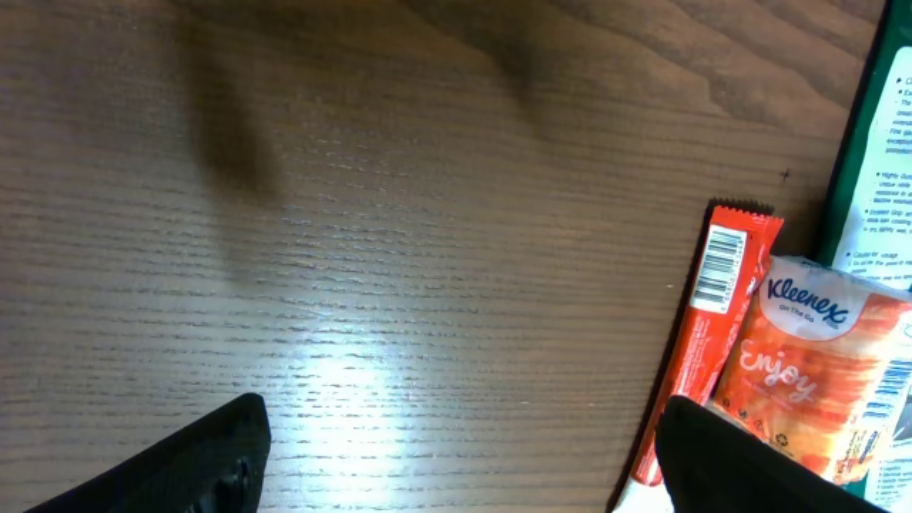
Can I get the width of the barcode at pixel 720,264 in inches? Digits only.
0.6
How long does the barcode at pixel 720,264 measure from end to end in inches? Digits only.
1.3
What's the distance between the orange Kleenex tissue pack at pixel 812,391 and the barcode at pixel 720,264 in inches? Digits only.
2.2
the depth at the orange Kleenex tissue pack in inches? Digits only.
6.6
